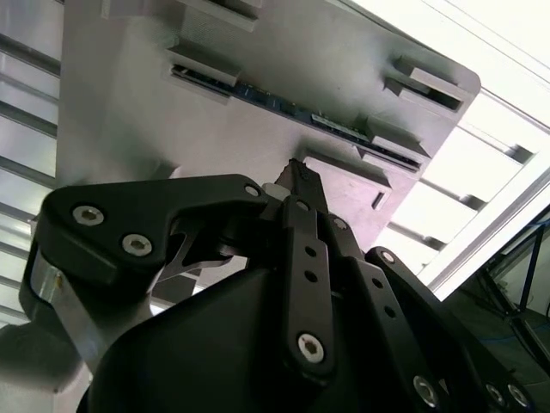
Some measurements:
**Question:** Find the real distance, not the image one, between the grey plastic fixture at pixel 284,42 and the spot at 280,167.
**Answer:** approximately 7.1 centimeters

**Question:** hey which is further back, the grey plastic fixture at pixel 284,42 or the spot at 102,151
**Answer:** the spot at 102,151

**Question:** From the camera's point of view, which is nearer: the spot at 72,237 or the spot at 421,298?
**Answer:** the spot at 72,237

